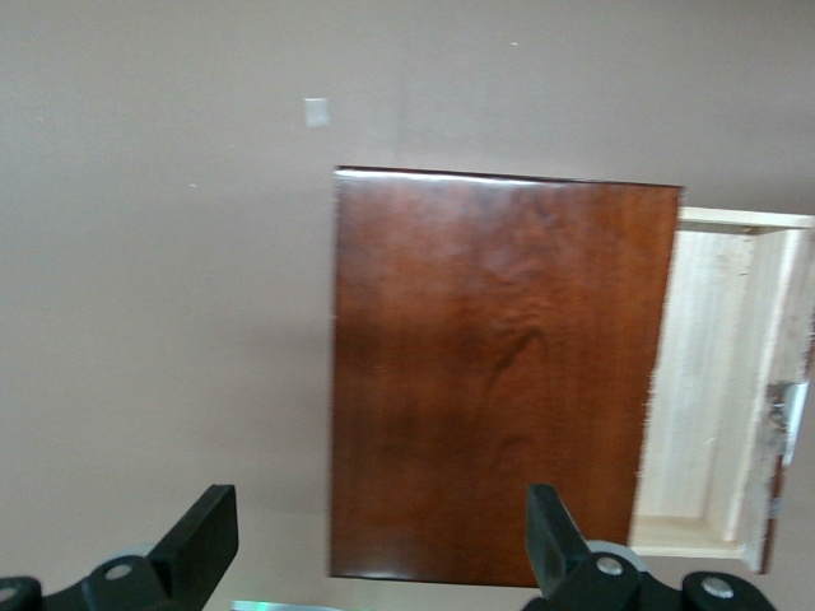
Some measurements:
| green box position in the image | can't see any green box |
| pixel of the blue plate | not in the image |
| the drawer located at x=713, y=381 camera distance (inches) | 19.0 |
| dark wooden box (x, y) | x=502, y=369 |
